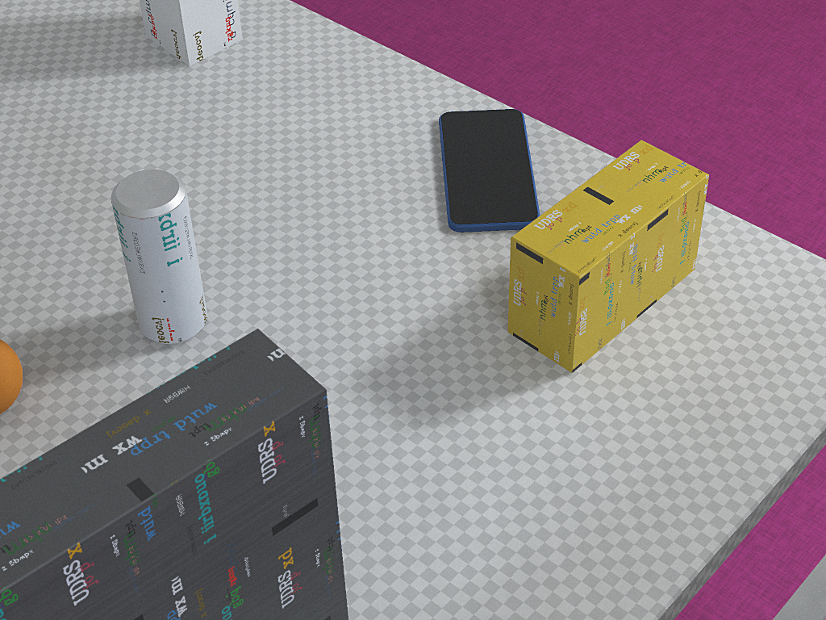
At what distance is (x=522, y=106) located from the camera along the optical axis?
2889 mm

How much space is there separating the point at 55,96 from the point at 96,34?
10.4 cm

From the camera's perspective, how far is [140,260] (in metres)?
1.045

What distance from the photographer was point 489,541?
38.18 inches

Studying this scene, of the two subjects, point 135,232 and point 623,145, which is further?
point 623,145

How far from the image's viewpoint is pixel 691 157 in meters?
2.761

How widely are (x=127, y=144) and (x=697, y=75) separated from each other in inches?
74.31

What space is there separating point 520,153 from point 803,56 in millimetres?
1917

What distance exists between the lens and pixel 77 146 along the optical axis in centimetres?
128.8

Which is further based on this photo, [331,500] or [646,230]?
[646,230]

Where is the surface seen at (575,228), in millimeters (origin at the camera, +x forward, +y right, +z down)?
(1046, 117, -59)

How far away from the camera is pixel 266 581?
74.4 centimetres

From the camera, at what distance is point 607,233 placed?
3.414ft

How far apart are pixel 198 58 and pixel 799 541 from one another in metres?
1.214

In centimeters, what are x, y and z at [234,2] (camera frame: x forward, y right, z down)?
(136.8, -16.8, -28.9)

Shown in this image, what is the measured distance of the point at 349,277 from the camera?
115.8 centimetres

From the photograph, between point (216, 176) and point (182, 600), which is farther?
point (216, 176)

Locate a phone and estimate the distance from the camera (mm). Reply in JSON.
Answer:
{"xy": [487, 170], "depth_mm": 1237}
